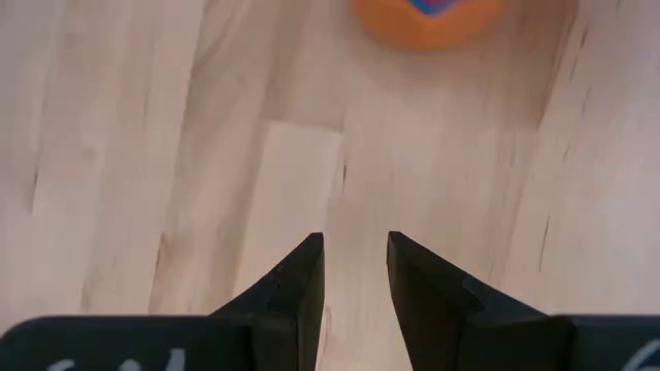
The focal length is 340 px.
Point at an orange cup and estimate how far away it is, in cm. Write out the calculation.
Position in the image: (414, 30)
Endpoints: (364, 24), (488, 24)
Size in pixels = 488 - 364 = 124 px
Real size ~ 6.1 cm
Distance = focal length * real size / size in pixels = 340 * 6.1 / 124 = 16.7 cm
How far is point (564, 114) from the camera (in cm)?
15.8
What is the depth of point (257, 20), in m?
0.184
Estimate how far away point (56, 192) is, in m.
0.208
